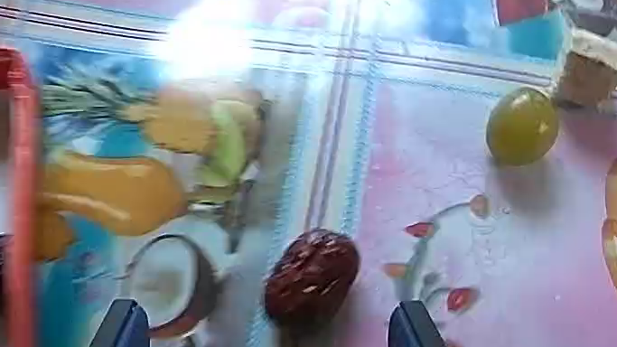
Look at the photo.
For the wrinkled red date located at <312, 276>, the width is 2.1 cm.
The camera sees the green fruit located at <523, 125> at a depth of 16.0 cm.
distance from the green fruit located at <523, 125> to the wrinkled red date located at <312, 276> is roughly 8.1 cm
As far as I can tell, the wrinkled red date located at <312, 276> is 14.6 cm from the camera.
